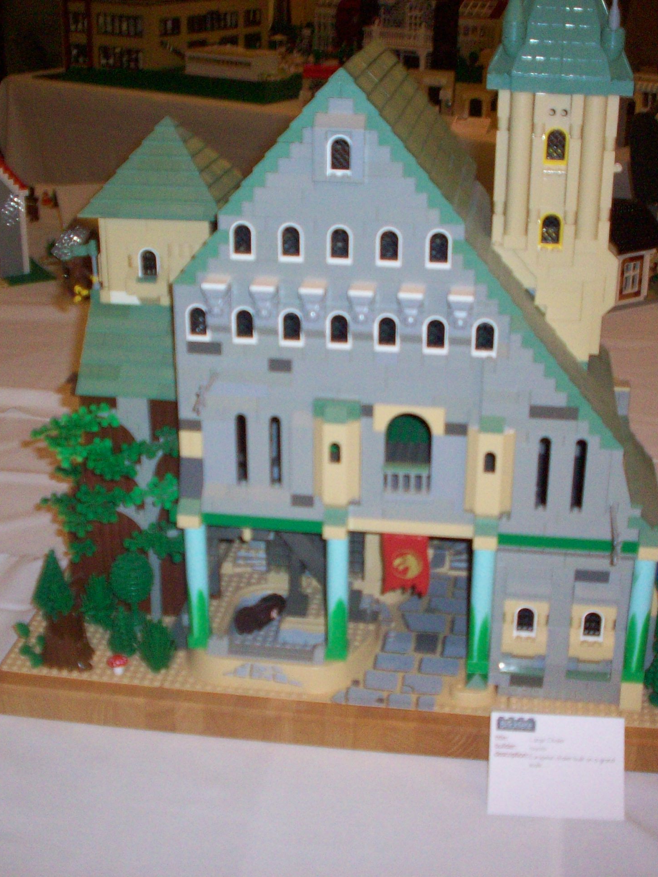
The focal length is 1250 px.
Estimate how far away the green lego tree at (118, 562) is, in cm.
95.1
